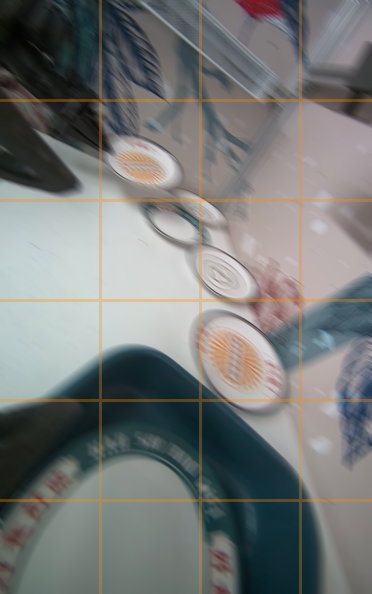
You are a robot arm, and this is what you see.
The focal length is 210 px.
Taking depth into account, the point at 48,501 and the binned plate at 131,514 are 6.4 cm apart.
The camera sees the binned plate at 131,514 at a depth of 17.4 cm.
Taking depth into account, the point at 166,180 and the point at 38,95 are 26.5 cm apart.
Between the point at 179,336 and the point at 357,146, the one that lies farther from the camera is the point at 357,146.
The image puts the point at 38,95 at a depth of 39.0 cm.
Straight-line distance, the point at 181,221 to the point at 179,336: 37.2 cm.
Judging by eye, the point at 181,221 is 59.2 cm from the camera.
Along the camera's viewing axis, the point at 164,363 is 22.2 cm out.
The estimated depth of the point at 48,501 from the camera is 15.3 cm.
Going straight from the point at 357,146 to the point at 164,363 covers 53.1 cm.
